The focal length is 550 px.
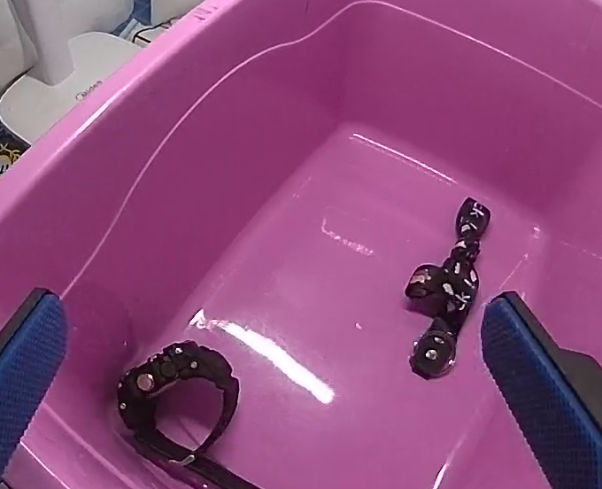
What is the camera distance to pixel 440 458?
31.2cm

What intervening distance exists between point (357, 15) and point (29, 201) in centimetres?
25.3

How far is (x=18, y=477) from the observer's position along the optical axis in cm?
12.6

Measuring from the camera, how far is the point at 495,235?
393mm

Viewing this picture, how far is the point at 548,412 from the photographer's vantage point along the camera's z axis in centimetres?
8.7

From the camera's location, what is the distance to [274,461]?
0.30 m

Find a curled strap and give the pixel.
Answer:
[188,394]

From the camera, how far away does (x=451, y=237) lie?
0.39 meters

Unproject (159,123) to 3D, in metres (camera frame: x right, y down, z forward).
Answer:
(-0.060, -0.050, 0.222)

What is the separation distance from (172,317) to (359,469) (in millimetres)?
146

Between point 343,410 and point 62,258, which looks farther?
point 343,410

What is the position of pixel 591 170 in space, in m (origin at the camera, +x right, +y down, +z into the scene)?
(0.199, -0.043, 0.332)

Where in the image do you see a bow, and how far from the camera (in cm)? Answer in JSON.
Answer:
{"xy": [449, 283], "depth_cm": 33.9}

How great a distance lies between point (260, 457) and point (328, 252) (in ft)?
0.47

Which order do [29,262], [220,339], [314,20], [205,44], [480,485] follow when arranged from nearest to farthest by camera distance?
[29,262] < [205,44] < [480,485] < [314,20] < [220,339]

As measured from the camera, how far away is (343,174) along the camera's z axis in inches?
16.00

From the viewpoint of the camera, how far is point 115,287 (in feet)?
0.82

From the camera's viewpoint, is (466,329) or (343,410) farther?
(466,329)

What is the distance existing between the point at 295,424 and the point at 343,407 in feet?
0.10
